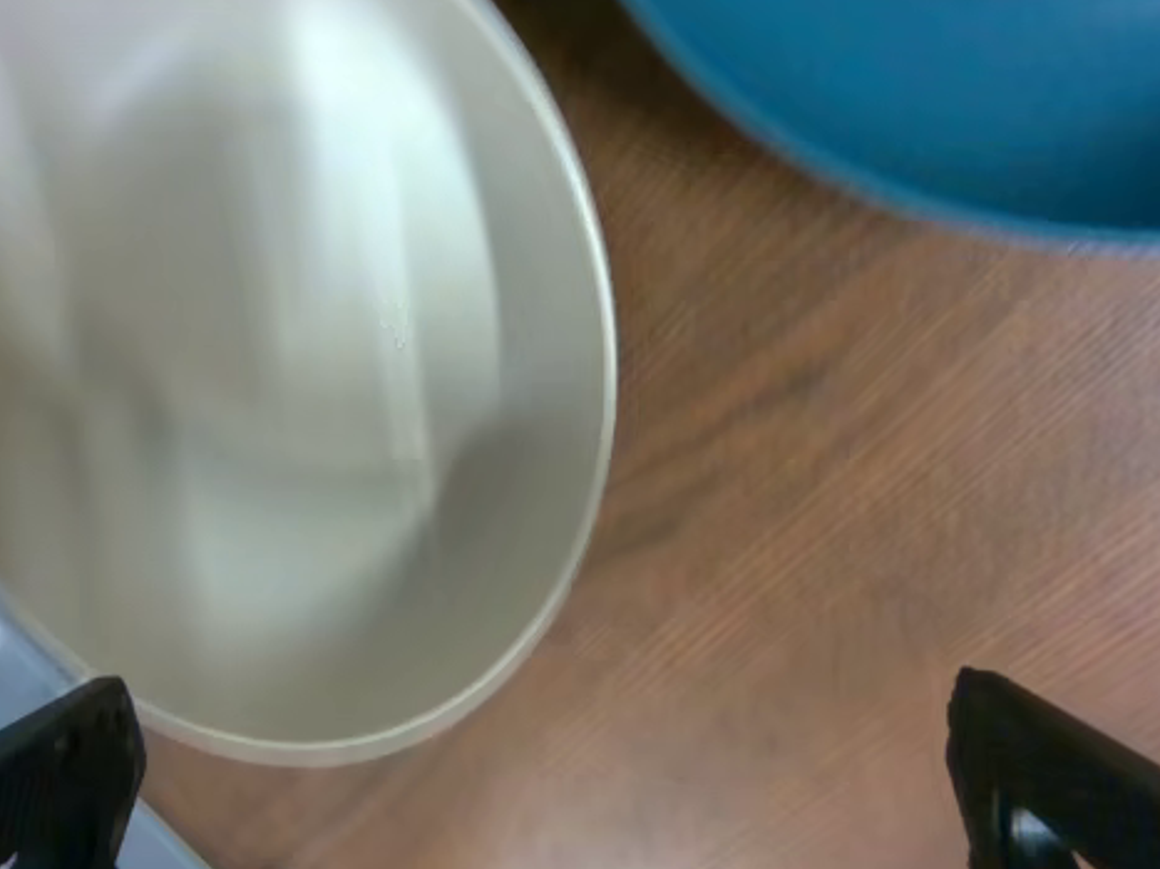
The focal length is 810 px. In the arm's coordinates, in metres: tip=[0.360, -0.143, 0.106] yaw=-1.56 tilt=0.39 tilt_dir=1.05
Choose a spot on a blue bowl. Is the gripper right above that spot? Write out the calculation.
Blue bowl: at (1074, 110)
Where the gripper would land: (680, 469)
Offset right in the picture ≈ 0.072 m
Offset up in the picture ≈ 0.080 m
Picture right, in the arm's axes = (cos(yaw), sin(yaw)) = (cos(-1.56), sin(-1.56)) = (0.011, -1.000)
Picture up, in the arm's axes = (-sin(yaw), cos(yaw)) = (1.000, 0.011)
Move = offset right · picture right + offset up · picture up = 0.072 · (0.011, -1.000) + 0.080 · (1.000, 0.011) = (0.081, -0.071) m
New position = tip + move = (0.360, -0.143) + (0.081, -0.071) = (0.441, -0.214) m
Distance to move = √(0.081² + (-0.071)²) = 0.108 m
Lined up (within 0.02 m)? 0.108 ≥ 0.02, so no
